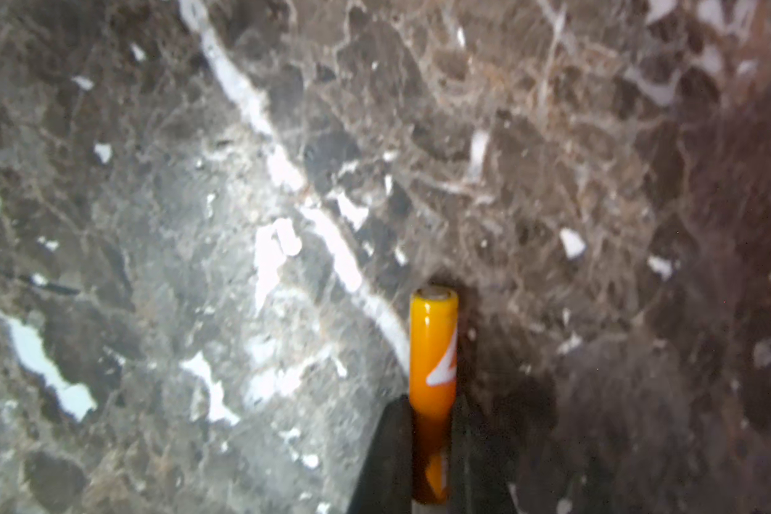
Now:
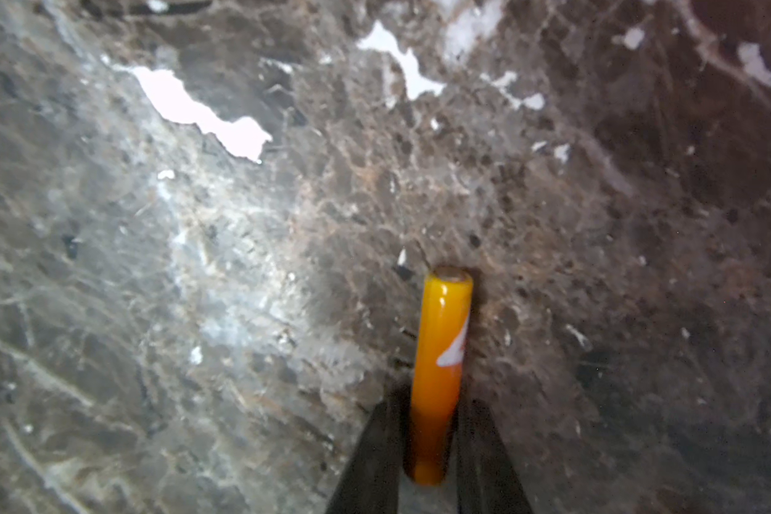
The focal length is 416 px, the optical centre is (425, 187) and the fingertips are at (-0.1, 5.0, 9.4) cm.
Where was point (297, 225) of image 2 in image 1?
[97, 481]
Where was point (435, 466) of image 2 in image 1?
out of view
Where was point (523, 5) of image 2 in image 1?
[318, 380]
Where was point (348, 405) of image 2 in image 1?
out of view
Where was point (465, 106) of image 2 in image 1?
[253, 442]
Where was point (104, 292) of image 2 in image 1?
out of view
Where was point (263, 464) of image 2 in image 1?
out of view
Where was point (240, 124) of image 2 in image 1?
[75, 388]
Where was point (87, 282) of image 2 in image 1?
out of view
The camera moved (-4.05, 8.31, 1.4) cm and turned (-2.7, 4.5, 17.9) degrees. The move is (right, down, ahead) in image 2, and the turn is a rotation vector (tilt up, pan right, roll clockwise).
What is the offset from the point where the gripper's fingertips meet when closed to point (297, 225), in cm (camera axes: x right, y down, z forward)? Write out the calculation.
Match in image 1: (97, 481)
Lens distortion: small
Corrected for the turn = (97, 481) rotated by (2.7, -4.5, -17.9) degrees = (164, 560)
Shift in y = 560 - 225 = 335 px
Pixels from centre = 560 - 187 = 373 px
Depth = (focal length * move down - pixels from centre * move ahead) / shift = (416 * 8.31 - 373 * 1.4) / 335 = (3456.96 - 522.2) / 335 = 2934.76 / 335 = 8.8 cm
Right of the camera = (x - centre x) * depth / focal length = (297 - 425) * 8.8 / 416 = -2.7 cm
Down from the camera = (y - centre y) * depth / focal length = (225 - 187) * 8.8 / 416 = 0.8 cm
Offset = (right, down, depth) - fingertips = (-2.7, 0.8, 8.8) - (-0.1, 5.0, 9.4) = (-2.6, -4.2, -0.6) cm
Between the fingers? no
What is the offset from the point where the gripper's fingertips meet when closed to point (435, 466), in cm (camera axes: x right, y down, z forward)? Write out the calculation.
Match in image 1: out of view, so can't triangulate
Depth: about 9.2 cm
Right of the camera: about 0.2 cm
Down from the camera: about 5.8 cm
Offset = (right, down, depth) - fingertips = (0.2, 5.8, 9.2) - (-0.1, 5.0, 9.4) = (0.3, 0.8, -0.2) cm
Between the fingers? yes
